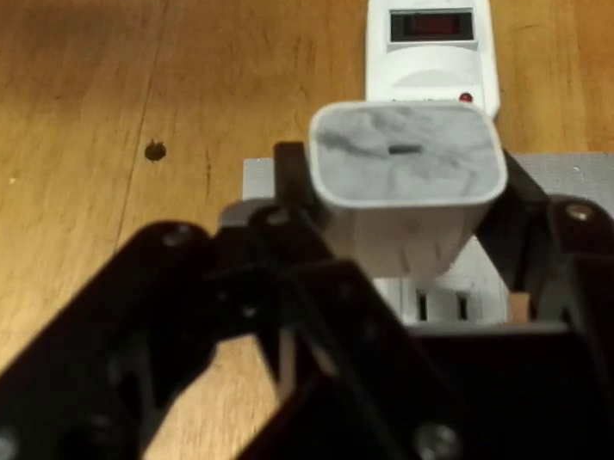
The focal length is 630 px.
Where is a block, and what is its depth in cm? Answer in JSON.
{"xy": [406, 159], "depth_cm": 14.2}
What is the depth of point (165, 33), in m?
0.307
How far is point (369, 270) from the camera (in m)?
0.166
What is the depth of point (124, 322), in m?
0.093
